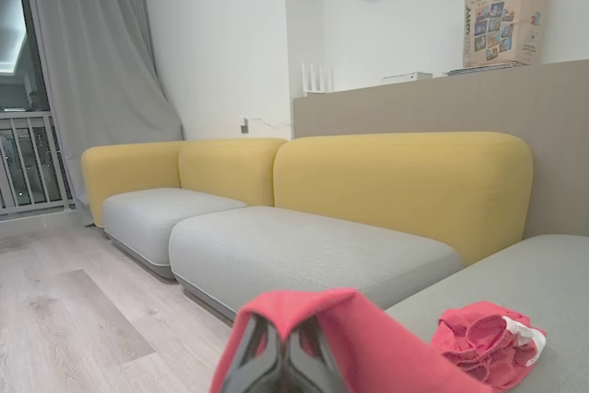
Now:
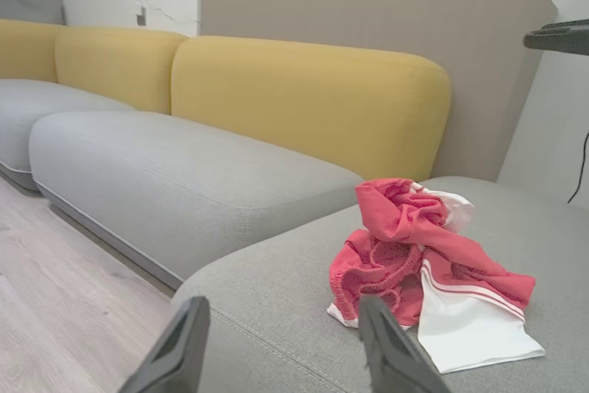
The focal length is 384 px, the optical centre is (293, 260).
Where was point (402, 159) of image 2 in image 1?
[490, 226]
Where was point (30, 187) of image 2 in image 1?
[167, 276]
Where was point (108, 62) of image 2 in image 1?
[222, 167]
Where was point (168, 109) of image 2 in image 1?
[272, 202]
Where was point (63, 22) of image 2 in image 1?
[182, 138]
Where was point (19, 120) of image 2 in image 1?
[161, 226]
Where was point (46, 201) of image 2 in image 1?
[180, 287]
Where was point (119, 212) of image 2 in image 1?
[244, 295]
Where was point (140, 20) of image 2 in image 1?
[243, 129]
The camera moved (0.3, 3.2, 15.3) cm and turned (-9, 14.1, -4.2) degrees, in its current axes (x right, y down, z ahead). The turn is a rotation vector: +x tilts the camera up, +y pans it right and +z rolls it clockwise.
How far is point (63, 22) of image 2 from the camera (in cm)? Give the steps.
Same point in image 1: (182, 138)
Lens distortion: too large to triangulate
Estimated depth ≈ 268.1 cm
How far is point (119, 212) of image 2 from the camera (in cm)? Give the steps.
Same point in image 1: (244, 295)
Lens distortion: small
With the camera's turn undone = (244, 295) rotated by (9, -14.1, 4.2) degrees = (142, 227)
Shift in x = 142 - 119 = 23 px
Pixels from centre = 142 - 293 = -151 px
Depth = (focal length * move right - pixels from centre * move ahead) / shift = (384 * 0.3 - (-151) * 15.3) / 23 = (115.2 - (-2310.3)) / 23 = 2425.5 / 23 = 105.5 cm
